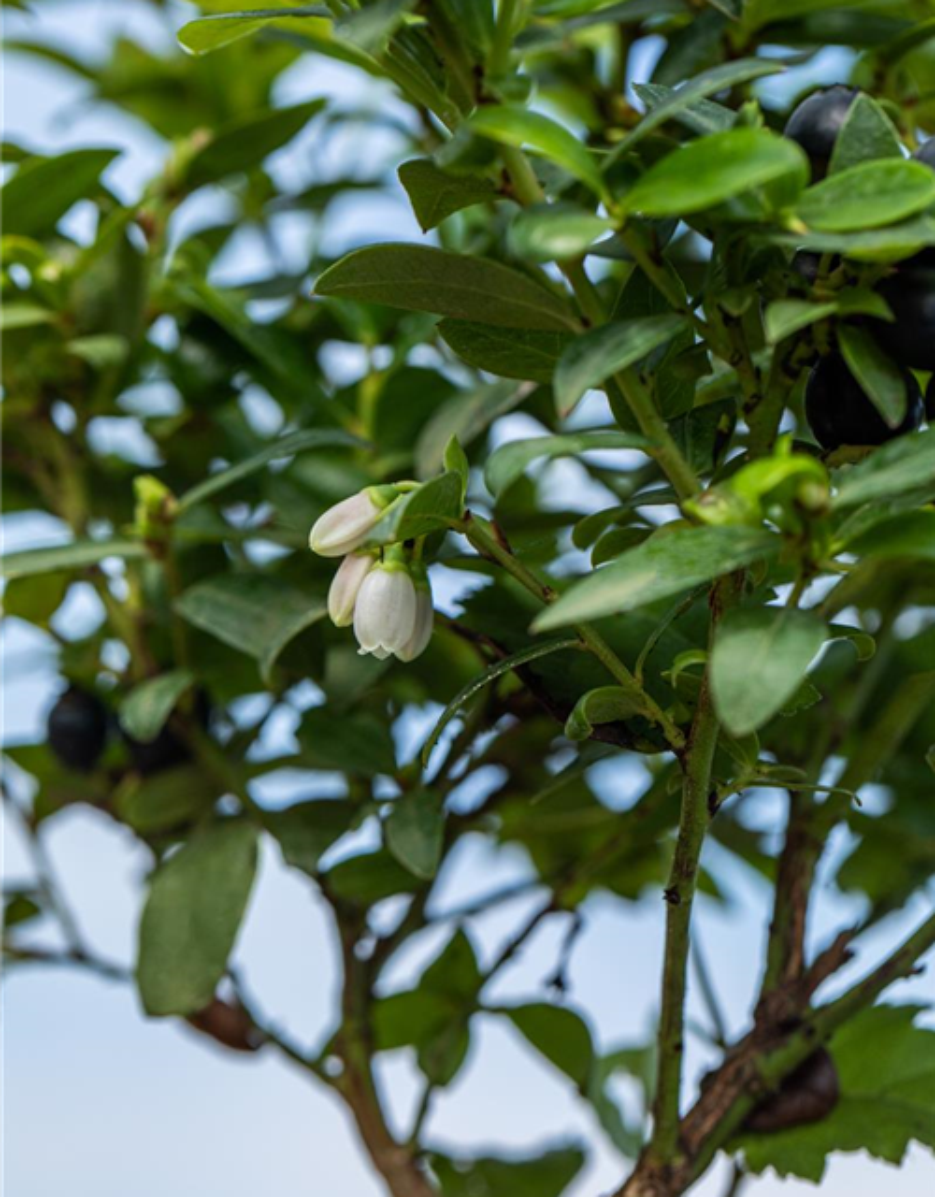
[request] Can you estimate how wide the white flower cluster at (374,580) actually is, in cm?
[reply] 1.0 cm
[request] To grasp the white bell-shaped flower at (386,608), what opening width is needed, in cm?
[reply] 0.6 cm
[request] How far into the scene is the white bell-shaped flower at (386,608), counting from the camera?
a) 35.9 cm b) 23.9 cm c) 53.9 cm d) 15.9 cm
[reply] b
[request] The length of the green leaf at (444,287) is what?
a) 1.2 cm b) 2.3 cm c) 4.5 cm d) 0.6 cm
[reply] b
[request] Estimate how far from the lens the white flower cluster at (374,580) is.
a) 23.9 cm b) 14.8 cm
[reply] a
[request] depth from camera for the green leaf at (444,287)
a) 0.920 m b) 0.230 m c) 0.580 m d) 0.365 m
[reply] b
